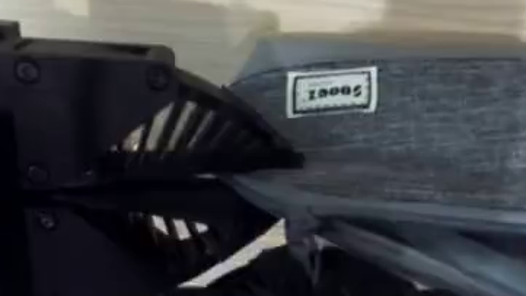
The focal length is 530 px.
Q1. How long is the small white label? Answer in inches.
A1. 1.4 inches

